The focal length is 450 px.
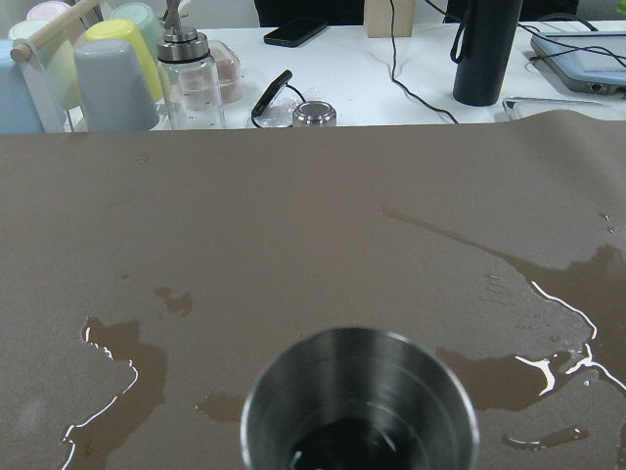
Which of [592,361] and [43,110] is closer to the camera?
[592,361]

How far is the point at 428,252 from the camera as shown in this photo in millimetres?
302

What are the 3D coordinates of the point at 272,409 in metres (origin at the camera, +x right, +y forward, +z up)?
(-0.017, 0.185, -0.070)

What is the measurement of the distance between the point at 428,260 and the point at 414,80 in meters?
0.57

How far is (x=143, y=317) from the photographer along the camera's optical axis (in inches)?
10.36

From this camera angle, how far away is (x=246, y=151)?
0.41 metres

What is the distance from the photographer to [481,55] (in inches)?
25.91

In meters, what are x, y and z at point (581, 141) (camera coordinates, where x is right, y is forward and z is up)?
(0.235, 0.398, 0.084)

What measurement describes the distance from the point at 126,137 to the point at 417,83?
1.709 feet

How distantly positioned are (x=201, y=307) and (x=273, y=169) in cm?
15.3

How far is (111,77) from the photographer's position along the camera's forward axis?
1.476 feet

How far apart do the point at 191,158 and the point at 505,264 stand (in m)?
0.27

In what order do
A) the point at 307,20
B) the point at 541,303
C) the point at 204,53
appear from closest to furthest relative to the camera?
the point at 541,303
the point at 204,53
the point at 307,20

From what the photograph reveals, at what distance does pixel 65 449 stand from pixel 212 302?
0.10 m

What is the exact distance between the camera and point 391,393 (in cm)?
19.5

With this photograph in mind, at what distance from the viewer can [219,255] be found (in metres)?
0.30

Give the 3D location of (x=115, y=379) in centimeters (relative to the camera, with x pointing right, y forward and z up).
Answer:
(-10.1, 23.3, -7.3)

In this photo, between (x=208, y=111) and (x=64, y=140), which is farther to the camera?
(x=208, y=111)

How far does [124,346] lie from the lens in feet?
0.82

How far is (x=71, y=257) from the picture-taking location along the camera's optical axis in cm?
30.3

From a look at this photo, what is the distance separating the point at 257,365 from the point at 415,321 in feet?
0.30

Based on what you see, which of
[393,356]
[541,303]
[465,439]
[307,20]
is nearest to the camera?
[465,439]

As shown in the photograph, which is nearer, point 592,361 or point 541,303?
point 592,361
